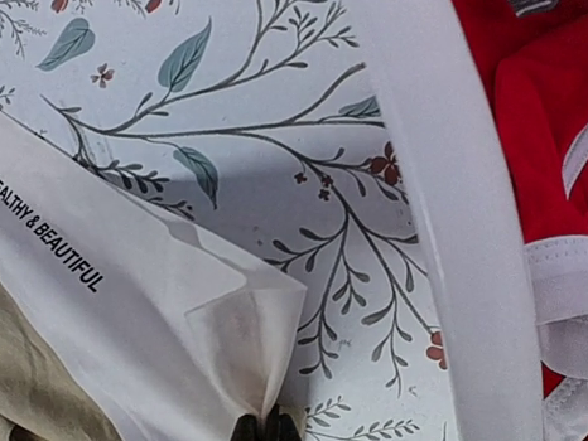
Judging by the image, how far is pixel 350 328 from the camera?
0.163m

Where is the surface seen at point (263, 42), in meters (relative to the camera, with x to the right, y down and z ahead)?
(-0.011, -0.068, 0.154)

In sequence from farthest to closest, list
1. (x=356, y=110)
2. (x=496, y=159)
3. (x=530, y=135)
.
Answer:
(x=356, y=110) → (x=530, y=135) → (x=496, y=159)

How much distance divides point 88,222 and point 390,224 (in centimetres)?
11.9

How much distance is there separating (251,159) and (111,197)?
0.061 meters

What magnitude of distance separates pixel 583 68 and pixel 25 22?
24.5 centimetres

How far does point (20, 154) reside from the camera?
17.2 cm

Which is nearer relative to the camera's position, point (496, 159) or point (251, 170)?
point (496, 159)

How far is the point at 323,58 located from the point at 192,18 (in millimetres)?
56

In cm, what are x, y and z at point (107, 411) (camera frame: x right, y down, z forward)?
(-7.5, 7.9, 15.4)

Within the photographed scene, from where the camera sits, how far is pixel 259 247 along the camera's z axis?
164 millimetres

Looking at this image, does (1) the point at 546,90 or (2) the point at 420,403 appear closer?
(1) the point at 546,90

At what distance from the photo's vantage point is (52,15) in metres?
0.164

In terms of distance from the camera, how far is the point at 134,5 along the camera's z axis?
6.26 inches

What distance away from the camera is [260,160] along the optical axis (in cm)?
16.0

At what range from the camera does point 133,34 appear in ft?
0.527

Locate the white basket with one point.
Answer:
[448, 164]

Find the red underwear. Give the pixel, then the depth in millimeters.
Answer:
[562, 76], 131 millimeters

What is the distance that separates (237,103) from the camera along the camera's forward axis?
6.23 inches
